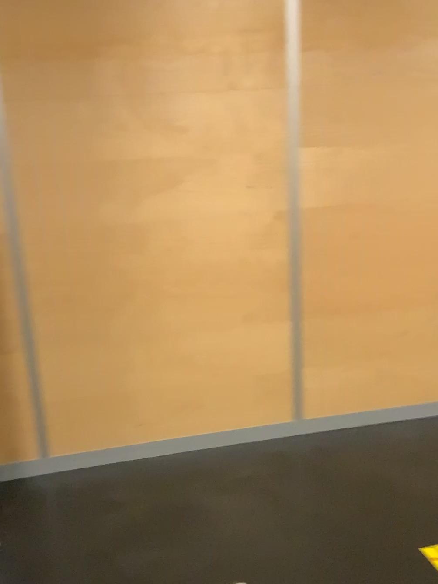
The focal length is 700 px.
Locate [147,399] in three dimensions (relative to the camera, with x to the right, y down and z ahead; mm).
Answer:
(-318, 478, 3079)

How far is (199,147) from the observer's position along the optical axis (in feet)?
9.41

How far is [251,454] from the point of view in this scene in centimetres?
310

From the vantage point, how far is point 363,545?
2394 mm

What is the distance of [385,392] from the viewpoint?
334 centimetres

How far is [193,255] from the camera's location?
9.73 feet

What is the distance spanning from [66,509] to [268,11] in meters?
2.13

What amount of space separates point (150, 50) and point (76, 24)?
0.29 meters

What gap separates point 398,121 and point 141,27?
45.3 inches

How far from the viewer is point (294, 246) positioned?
3.06 metres

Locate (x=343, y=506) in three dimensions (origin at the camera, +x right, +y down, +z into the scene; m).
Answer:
(0.48, 0.83, 2.65)

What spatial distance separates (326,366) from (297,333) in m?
0.24

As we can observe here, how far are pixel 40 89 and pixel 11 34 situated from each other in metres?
0.22

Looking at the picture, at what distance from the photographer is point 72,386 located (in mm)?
2988

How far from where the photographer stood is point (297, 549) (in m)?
2.40

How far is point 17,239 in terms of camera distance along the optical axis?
9.18 ft

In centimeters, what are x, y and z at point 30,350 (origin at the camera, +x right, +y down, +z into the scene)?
(-79, 25, 292)

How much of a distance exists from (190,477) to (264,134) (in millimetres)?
1478

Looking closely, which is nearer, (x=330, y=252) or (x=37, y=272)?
(x=37, y=272)

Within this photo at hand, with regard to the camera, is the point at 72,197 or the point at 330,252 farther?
the point at 330,252
